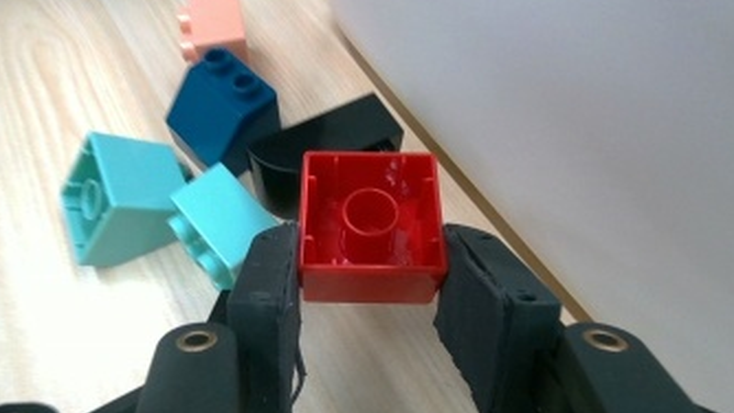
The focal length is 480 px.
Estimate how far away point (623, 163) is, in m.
0.102
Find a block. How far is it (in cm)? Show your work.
Location: (372, 247)
Edges: (372, 154), (372, 302)
Apparent span = 302 - 154 = 148 px
Physical span ~ 3.5 cm
Distance = focal length * physical span / apparent span = 480 * 3.5 / 148 = 11.4 cm
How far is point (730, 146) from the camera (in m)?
0.080
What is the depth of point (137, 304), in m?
0.157
